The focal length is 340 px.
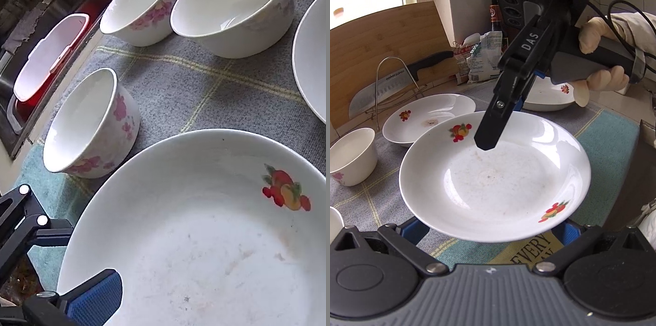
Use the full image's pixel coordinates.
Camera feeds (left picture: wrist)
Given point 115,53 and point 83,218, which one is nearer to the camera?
point 83,218

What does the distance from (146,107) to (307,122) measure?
16.9 cm

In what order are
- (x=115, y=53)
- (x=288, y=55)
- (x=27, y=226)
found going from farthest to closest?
(x=115, y=53), (x=288, y=55), (x=27, y=226)

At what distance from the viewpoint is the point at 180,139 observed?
0.166m

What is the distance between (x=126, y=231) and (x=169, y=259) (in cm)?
3.0

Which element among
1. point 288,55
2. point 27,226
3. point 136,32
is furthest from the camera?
point 136,32

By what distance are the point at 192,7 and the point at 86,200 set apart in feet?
0.686

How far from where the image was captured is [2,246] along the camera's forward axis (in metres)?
0.214

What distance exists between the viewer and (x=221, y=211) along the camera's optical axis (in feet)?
0.534

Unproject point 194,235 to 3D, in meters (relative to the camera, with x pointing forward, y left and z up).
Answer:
(0.169, -0.015, -0.036)

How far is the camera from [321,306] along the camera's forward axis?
0.365 feet

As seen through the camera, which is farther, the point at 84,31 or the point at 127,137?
the point at 84,31

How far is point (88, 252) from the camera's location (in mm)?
189

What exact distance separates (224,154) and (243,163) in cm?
1.0

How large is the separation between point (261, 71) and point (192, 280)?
181 millimetres

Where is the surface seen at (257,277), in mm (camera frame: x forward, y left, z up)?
(139, -40, -49)

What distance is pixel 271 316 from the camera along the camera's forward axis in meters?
0.127

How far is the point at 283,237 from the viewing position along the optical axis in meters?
0.137

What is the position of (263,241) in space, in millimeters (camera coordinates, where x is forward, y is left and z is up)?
(144, -43, -34)

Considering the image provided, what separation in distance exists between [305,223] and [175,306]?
7.6 centimetres

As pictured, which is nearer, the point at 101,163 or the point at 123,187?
the point at 123,187

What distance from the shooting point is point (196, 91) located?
0.306 meters

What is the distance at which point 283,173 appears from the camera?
134 millimetres
